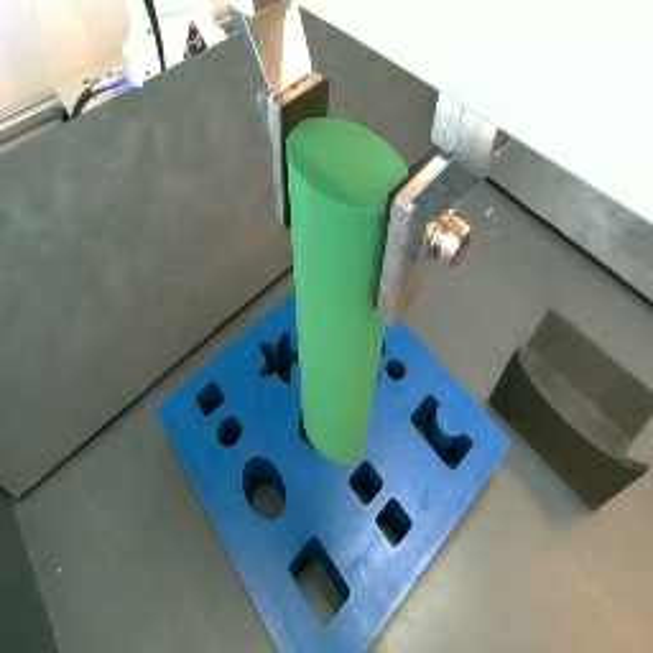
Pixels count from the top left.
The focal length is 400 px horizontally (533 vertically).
Depth check: which is nearer the camera, the blue block at pixel <424, 501> or the surface at <605, 269>?
=> The blue block at pixel <424, 501>
Camera-to-surface at <536, 513> range?
=> 371 millimetres
If I'm looking through this camera, how far away is the surface at <299, 585>?
=> 342 millimetres
how much further back is the surface at <159, 320> compared to the surface at <386, 195>
=> 301 millimetres
